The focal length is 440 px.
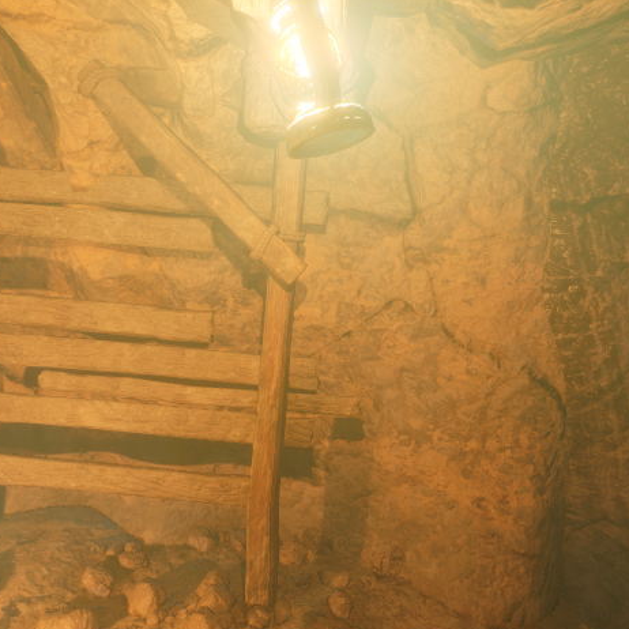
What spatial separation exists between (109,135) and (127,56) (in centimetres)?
55

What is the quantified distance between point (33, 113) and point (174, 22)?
135 cm

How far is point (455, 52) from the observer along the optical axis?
2.90 meters

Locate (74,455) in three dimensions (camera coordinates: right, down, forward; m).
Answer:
(-2.37, 1.39, 4.44)

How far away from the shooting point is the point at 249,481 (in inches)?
131

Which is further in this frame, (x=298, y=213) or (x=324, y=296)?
(x=324, y=296)

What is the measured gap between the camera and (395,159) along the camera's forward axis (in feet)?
11.3

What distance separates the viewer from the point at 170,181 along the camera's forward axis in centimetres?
329

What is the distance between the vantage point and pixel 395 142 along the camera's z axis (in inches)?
134

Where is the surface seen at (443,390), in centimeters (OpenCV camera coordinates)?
(112, 65, 376)

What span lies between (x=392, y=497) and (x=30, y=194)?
389cm

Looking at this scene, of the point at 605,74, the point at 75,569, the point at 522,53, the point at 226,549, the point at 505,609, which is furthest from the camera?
the point at 226,549

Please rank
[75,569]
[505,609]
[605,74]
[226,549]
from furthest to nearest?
[226,549] > [75,569] > [505,609] > [605,74]

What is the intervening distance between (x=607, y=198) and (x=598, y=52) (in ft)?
3.40

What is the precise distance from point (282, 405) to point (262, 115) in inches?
78.4

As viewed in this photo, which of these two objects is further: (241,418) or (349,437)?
(349,437)

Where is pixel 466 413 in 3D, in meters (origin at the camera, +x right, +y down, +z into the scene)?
(1.31, 0.84, 3.73)

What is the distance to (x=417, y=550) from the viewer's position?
149 inches

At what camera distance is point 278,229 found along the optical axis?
291 centimetres

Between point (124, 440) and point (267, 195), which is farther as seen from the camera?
point (124, 440)

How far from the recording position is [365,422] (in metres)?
4.02

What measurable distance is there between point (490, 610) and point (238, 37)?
4.49 meters

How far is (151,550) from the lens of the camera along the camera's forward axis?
4289mm
